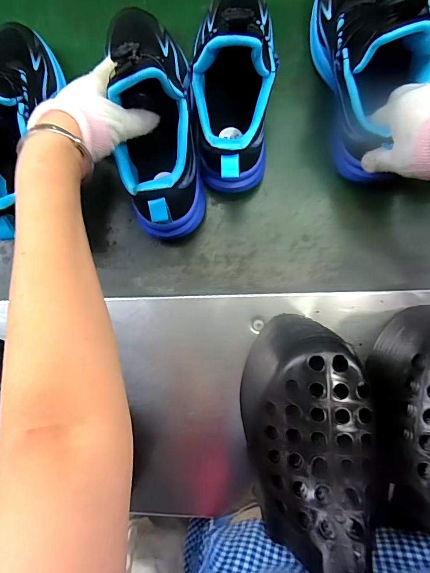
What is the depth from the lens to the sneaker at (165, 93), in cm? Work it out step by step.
Edges: (137, 8), (168, 239)
True size across the line of sight: about 22.7 cm
Size in the image = sqrt((168 - 137)^2 + (239 - 8)^2) = 233 px
Focal length: about 350 px
Distance = focal length * true size / size in the image = 350 * 22.7 / 233 = 34.1 cm
